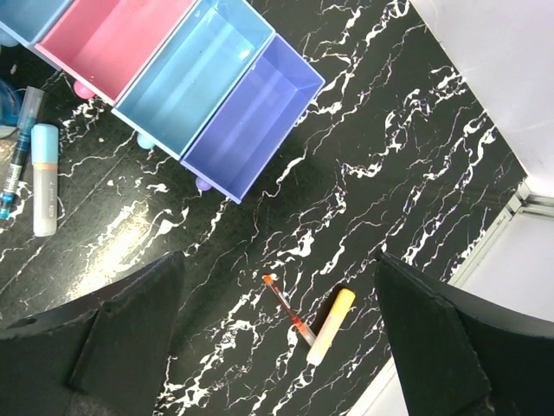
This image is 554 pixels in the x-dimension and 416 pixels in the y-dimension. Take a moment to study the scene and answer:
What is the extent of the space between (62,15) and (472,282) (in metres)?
0.72

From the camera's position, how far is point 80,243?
1.278ft

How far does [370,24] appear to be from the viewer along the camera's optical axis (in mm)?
454

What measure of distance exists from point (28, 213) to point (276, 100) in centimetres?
31.3

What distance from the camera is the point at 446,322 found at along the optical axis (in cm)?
8.1

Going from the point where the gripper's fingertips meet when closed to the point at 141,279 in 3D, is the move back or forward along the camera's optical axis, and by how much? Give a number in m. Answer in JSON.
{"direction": "back", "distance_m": 0.044}

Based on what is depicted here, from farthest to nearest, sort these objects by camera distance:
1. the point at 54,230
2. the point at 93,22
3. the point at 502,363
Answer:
the point at 54,230 > the point at 93,22 > the point at 502,363

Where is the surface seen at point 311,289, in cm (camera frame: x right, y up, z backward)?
(4.5, -11.3, -49.5)

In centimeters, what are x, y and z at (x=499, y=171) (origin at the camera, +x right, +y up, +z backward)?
(37.2, 6.9, -57.2)

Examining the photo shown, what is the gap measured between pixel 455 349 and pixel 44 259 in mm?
433

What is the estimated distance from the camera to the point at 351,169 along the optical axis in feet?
1.58

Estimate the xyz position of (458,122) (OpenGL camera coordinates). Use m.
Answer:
(0.279, 0.140, -0.528)

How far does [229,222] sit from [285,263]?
9.9 cm

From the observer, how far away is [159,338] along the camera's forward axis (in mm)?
117

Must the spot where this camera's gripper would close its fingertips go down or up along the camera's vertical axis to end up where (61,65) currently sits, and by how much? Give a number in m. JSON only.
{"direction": "up", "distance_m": 0.146}

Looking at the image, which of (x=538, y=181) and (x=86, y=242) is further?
(x=538, y=181)

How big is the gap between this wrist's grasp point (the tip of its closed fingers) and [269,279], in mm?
329

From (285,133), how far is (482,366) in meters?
0.33

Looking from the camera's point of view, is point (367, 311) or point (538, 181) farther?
point (538, 181)

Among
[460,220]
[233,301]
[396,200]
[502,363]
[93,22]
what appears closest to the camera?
[502,363]

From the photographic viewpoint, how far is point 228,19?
389 mm

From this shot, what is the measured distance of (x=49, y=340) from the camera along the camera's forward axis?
6.2 cm

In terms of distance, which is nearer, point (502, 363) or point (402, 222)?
point (502, 363)

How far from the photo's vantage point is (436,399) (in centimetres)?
8.7

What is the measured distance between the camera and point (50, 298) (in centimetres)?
38.9

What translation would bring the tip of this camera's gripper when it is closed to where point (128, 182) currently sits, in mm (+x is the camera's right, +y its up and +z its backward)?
(-176, 53, -246)

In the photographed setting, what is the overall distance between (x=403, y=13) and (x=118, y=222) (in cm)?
46.9
